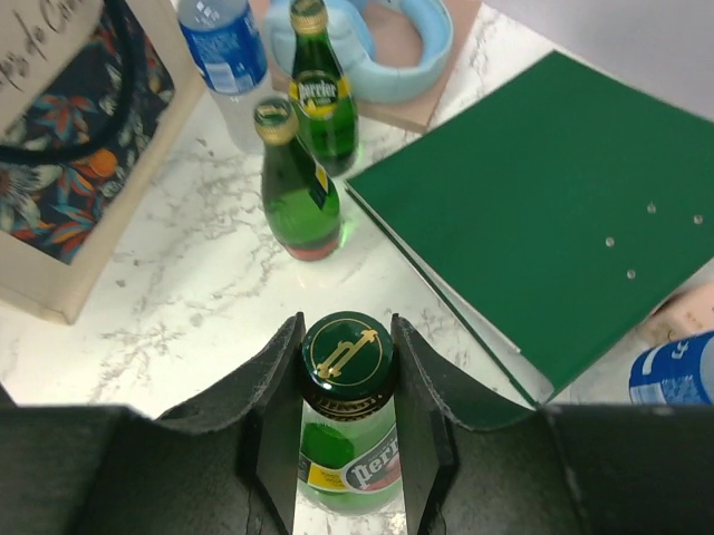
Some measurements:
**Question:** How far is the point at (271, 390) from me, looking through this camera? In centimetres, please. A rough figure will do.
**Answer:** 8cm

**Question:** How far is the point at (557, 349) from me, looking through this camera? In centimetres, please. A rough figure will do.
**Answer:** 33cm

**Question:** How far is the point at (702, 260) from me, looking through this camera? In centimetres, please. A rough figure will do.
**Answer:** 35cm

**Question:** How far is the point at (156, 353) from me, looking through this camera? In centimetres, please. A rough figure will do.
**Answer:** 41cm

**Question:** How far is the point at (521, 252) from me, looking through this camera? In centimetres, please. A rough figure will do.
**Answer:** 38cm

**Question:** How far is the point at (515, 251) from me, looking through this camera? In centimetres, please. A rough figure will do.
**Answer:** 38cm

